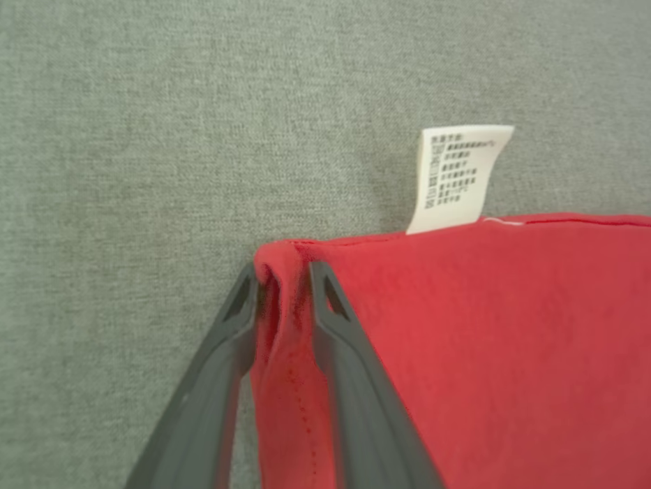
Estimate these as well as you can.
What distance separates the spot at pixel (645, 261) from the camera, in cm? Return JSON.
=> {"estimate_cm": 14.2}
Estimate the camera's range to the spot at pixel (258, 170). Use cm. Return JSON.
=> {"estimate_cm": 10.1}
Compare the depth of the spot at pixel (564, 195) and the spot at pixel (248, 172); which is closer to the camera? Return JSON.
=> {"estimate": "spot at pixel (248, 172)"}
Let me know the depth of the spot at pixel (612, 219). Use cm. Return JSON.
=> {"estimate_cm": 14.0}
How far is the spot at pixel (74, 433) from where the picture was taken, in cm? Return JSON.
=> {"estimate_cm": 7.7}
